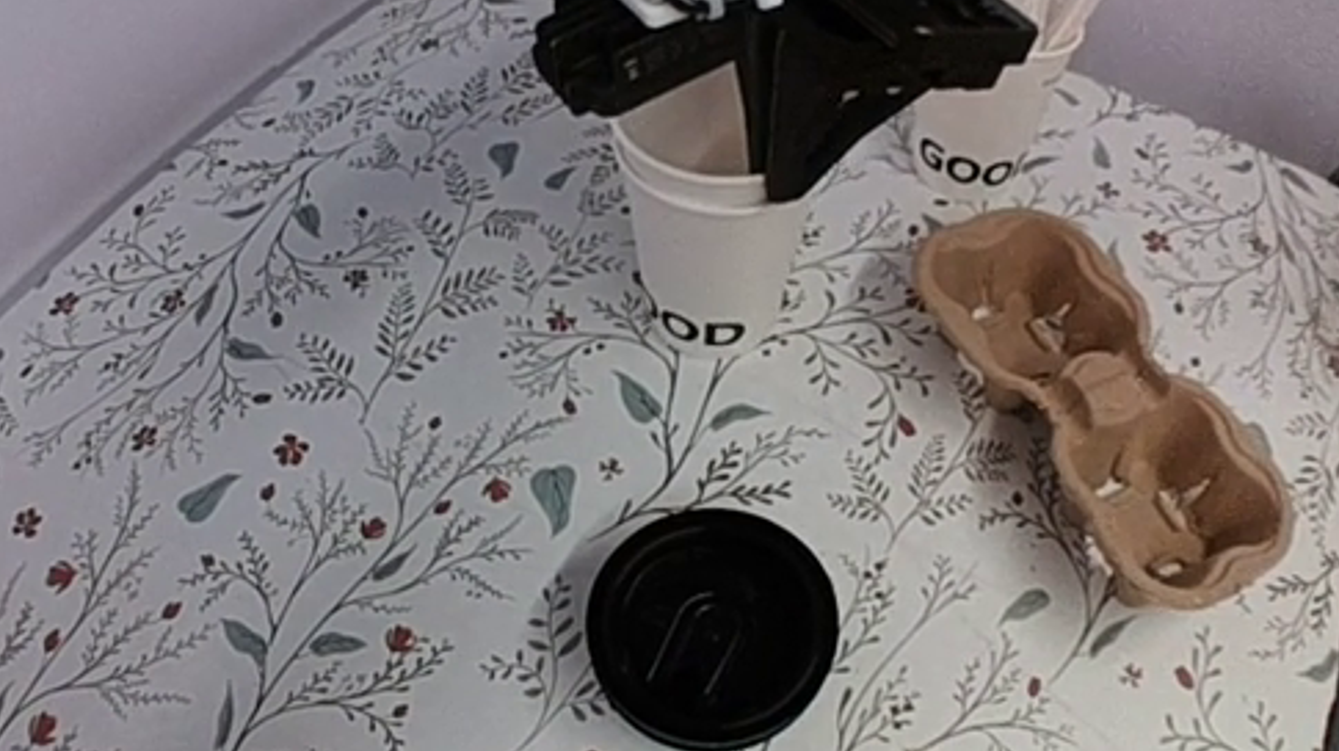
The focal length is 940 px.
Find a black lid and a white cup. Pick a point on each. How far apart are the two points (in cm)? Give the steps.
Black lid: at (710, 625), depth ≈ 33.3 cm
White cup: at (973, 139), depth ≈ 46.2 cm
Gap in the image plane ≈ 26.2 cm
Depth gap = 46.2 - 33.3 = 12.9 cm
Distance = √(gap in the image plane² + depth gap²) = √(26.2² + 12.9²) = 29.2 cm
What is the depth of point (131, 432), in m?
0.428
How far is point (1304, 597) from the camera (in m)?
0.329
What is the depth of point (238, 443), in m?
0.422
